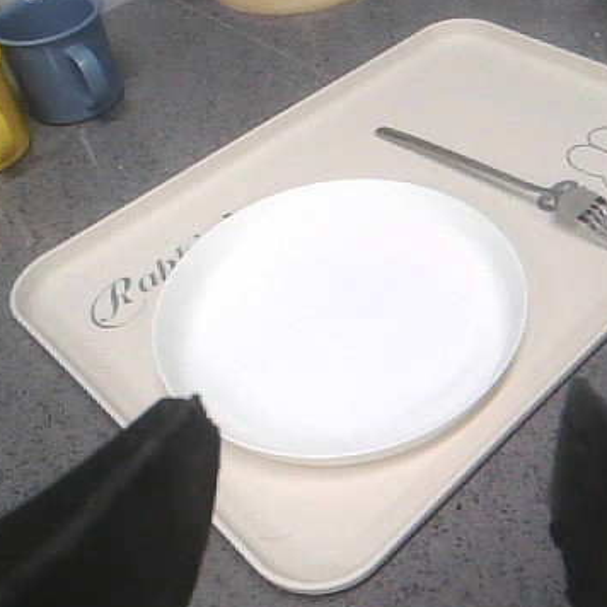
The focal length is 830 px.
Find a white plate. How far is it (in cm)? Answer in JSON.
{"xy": [346, 314], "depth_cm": 42.6}
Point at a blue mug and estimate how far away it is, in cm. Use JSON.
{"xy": [52, 36], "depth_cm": 53.5}
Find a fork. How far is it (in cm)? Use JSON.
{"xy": [566, 198], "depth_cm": 47.0}
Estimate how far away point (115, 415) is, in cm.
38.6
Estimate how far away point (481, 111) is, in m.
0.549
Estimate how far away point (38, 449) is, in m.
0.391
